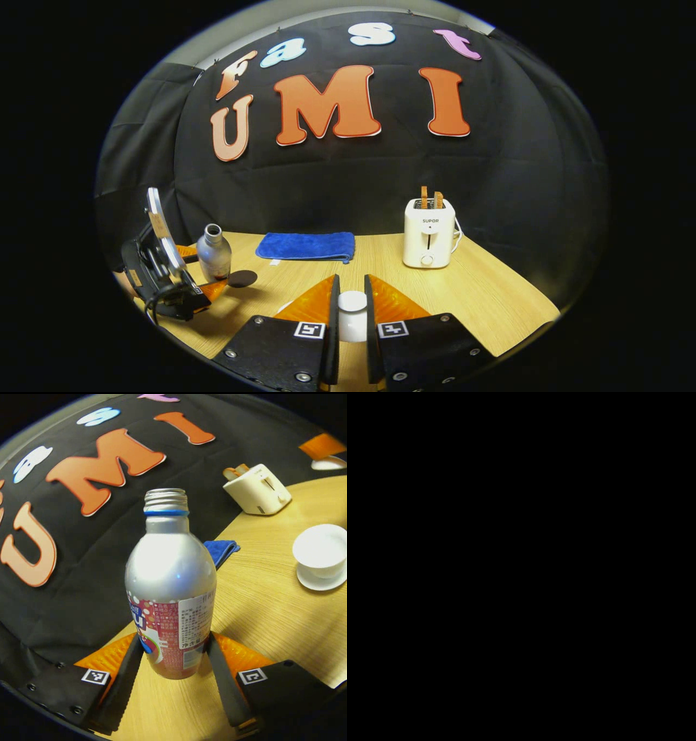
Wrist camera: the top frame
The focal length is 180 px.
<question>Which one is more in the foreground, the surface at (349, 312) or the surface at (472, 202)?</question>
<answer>surface at (349, 312)</answer>
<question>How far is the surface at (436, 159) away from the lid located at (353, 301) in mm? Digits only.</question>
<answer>512</answer>
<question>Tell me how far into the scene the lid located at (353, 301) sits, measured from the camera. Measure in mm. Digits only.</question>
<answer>104</answer>
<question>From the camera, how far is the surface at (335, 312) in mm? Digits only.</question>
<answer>86</answer>
